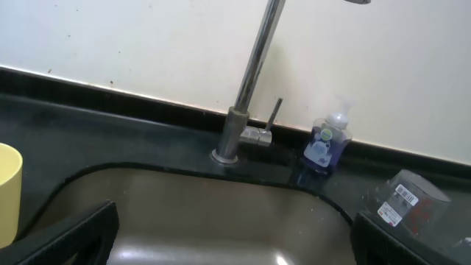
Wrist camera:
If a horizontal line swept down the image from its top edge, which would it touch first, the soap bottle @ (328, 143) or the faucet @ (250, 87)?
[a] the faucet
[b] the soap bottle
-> a
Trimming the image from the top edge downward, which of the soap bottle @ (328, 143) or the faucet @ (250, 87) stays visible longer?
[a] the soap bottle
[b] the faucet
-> a
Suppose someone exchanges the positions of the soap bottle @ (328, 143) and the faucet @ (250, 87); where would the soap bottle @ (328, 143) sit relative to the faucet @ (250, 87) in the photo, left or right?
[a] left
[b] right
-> a
